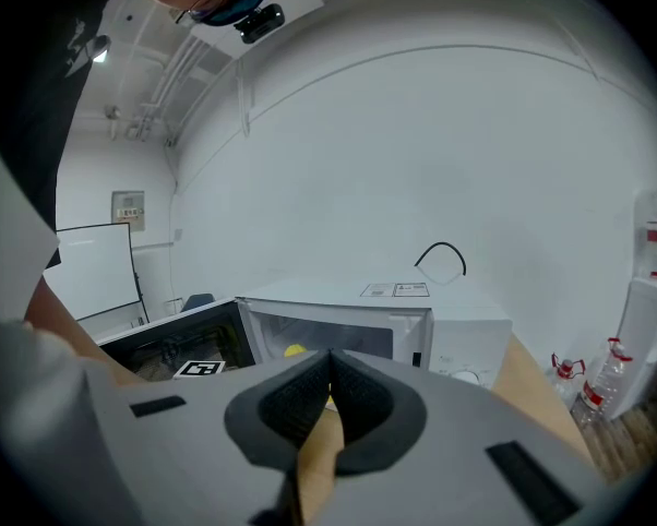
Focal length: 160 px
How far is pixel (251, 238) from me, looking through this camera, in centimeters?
The camera is 104.0 cm from pixel (251, 238).
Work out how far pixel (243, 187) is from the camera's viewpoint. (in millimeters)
The depth is 1017 mm.
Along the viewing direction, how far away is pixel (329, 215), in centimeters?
76.7 cm or so.
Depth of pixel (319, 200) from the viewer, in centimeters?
77.7 cm from the camera.
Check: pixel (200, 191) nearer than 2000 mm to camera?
Yep.
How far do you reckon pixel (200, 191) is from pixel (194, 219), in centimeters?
Close to 30.9 cm.
